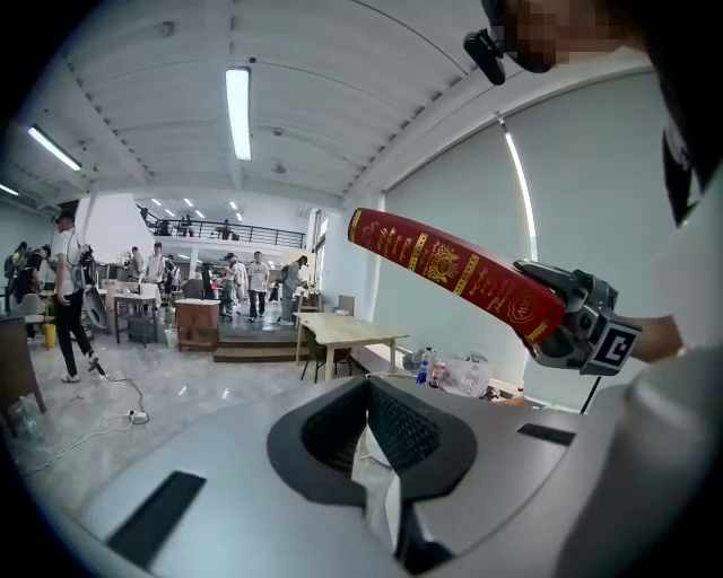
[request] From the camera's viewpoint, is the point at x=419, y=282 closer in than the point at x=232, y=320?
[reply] yes
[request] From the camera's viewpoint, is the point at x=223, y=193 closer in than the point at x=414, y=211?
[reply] no
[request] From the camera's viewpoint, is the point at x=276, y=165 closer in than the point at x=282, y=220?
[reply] yes
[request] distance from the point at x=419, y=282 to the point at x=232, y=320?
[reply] approx. 3.90 meters
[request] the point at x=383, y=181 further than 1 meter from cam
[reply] yes
